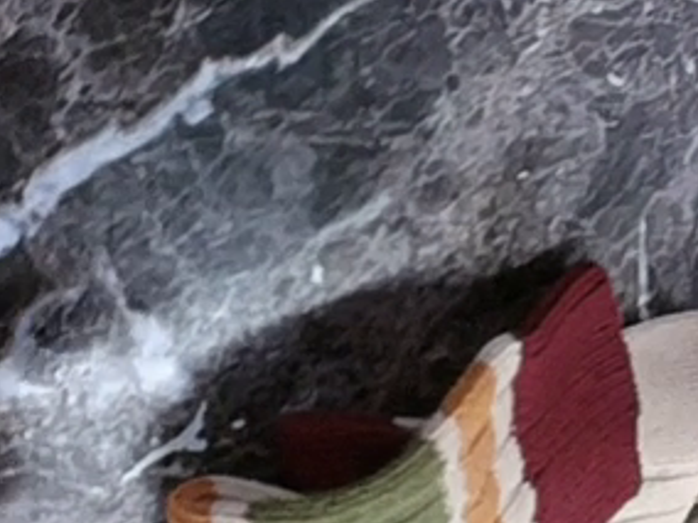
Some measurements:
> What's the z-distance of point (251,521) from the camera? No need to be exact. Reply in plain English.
I'd say 123 mm.
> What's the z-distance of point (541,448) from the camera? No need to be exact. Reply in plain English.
I'd say 167 mm.
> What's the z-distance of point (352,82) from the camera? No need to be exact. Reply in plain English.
I'd say 137 mm.
